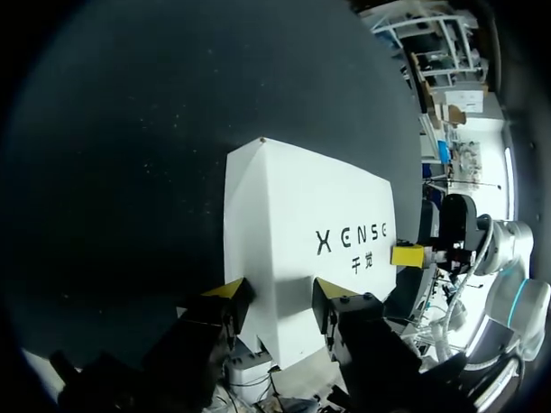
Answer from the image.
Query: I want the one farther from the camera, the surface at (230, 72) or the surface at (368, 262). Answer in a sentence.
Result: The more distant is the surface at (368, 262).
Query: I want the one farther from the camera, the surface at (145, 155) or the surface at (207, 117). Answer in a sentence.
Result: The more distant is the surface at (207, 117).
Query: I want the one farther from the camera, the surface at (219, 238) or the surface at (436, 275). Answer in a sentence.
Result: The more distant is the surface at (436, 275).
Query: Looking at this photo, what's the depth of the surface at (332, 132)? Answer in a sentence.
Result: The camera is 19.5 cm from the surface at (332, 132).
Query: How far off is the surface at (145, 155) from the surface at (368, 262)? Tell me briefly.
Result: Estimated: 19.8 cm.
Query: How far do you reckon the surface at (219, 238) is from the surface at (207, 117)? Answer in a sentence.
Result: I'd say 8.6 cm.
